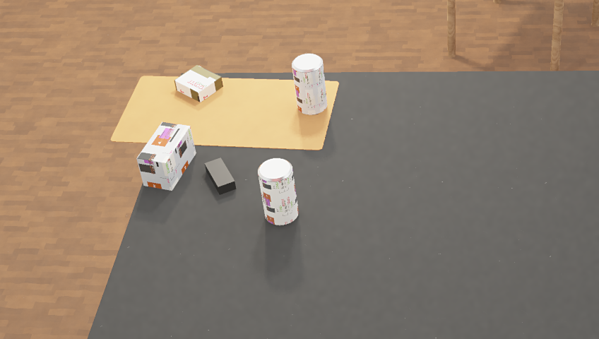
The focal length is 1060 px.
depth of the block located at (220, 176)
=> about 2.16 m
What distance separates the spot at pixel (6, 10) from the camera?
=> about 4.30 m
How far back from the lens is the box located at (166, 156)?
=> about 2.14 m
Depth of the spot at pixel (591, 191) from the viewer?
=> about 2.05 m
What's the length of the vector from the block located at (220, 176) to the can located at (309, 84)?
=> about 0.28 m
I'd like to know which is nearer the camera: the spot at pixel (301, 90) or the spot at pixel (136, 147).
=> the spot at pixel (301, 90)
From where this photo was taken, how far away is the spot at pixel (527, 202)?
=> about 2.04 m
What distance is the can located at (309, 84) from the camera at?
=> about 2.26 m
